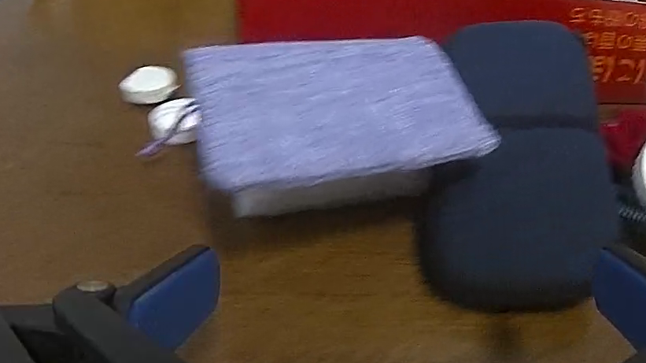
Report the longest visible dimension of the purple cloth located at (299,113). Measure in millimetres.
98

Estimate how far from the lens the purple cloth located at (299,113) is. Measure in millimetres.
198

